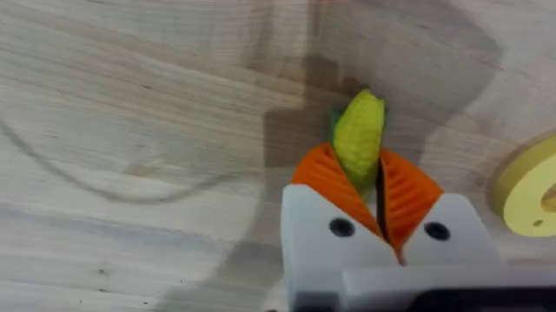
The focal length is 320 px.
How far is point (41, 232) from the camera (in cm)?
21.8
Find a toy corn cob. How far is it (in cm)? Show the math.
Pixel: (360, 133)
Opposite edges: (333, 139), (380, 147)
Size in the image = √((380 - 333)² + (147 - 139)²) = 48 px
Real size ≈ 2.6 cm
Depth = focal length × real size / size in the image = 320 × 2.6 / 48 = 17.3 cm
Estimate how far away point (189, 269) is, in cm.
24.2
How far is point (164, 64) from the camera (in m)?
0.17
